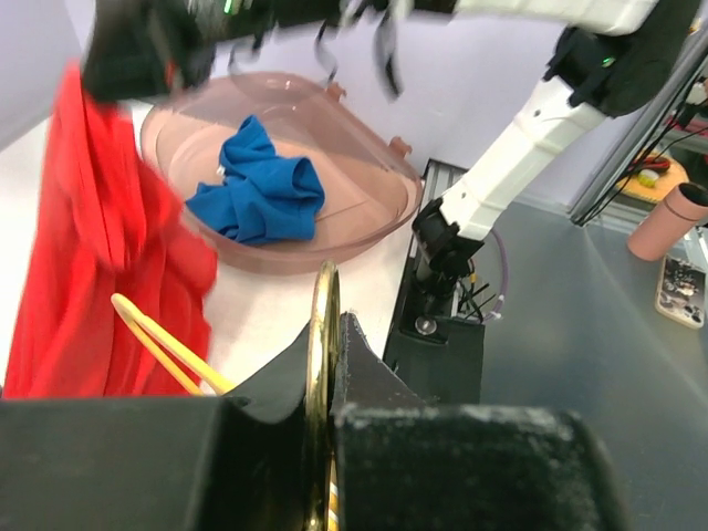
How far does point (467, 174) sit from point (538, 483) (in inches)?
20.39

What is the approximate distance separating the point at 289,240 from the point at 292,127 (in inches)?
10.48

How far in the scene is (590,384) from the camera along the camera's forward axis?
607 millimetres

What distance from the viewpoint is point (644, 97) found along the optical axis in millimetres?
402

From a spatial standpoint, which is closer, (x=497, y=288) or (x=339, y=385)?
(x=339, y=385)

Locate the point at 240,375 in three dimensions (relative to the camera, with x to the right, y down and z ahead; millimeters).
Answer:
(-139, 132, 544)

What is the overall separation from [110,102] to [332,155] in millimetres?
519

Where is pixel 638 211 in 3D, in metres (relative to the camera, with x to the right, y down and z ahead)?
(0.581, -0.118, 0.870)

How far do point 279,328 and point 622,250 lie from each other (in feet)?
2.084

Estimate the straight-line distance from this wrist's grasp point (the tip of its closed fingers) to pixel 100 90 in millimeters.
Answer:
274

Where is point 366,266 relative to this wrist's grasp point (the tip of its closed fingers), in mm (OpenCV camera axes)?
(29, -24, 532)

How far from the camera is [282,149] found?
80.6cm

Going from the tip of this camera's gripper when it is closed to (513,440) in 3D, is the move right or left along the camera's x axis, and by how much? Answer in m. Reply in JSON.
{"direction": "right", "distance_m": 0.017}

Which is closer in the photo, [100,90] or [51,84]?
[100,90]

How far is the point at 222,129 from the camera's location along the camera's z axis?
795 millimetres

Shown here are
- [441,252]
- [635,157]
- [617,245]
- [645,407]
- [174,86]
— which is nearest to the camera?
[174,86]

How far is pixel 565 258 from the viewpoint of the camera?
0.757m

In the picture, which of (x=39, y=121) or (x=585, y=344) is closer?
(x=585, y=344)

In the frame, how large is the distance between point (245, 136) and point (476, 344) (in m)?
0.496

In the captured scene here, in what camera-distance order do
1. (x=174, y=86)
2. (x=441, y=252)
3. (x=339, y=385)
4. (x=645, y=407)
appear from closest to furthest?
(x=339, y=385)
(x=174, y=86)
(x=441, y=252)
(x=645, y=407)

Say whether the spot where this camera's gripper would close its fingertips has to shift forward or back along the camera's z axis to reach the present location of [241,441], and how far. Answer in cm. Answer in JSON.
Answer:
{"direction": "back", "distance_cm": 10.8}

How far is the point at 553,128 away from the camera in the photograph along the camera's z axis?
0.430m

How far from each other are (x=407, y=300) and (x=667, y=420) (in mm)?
389

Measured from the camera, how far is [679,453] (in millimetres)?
561

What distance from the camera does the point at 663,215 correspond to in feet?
2.379

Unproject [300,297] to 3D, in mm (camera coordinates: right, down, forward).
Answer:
(-74, 38, 629)

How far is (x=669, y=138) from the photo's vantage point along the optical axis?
108.9 cm
